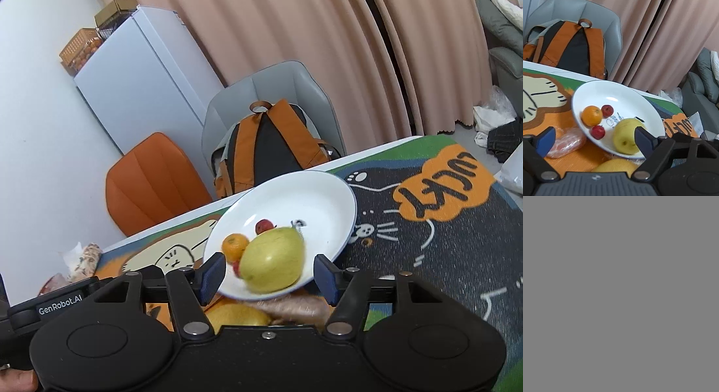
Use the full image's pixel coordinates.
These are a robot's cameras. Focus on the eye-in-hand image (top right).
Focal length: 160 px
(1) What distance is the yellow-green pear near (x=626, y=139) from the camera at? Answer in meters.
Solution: Close to 0.247 m.
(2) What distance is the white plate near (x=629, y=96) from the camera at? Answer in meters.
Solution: Close to 0.394 m.
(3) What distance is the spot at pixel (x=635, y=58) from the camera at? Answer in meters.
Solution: Close to 1.650 m.
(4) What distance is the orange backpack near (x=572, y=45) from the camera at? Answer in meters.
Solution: Close to 0.596 m.
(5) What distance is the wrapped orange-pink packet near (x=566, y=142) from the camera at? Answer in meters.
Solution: Close to 0.227 m.
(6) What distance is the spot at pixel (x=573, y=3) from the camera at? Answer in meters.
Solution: Close to 0.659 m.
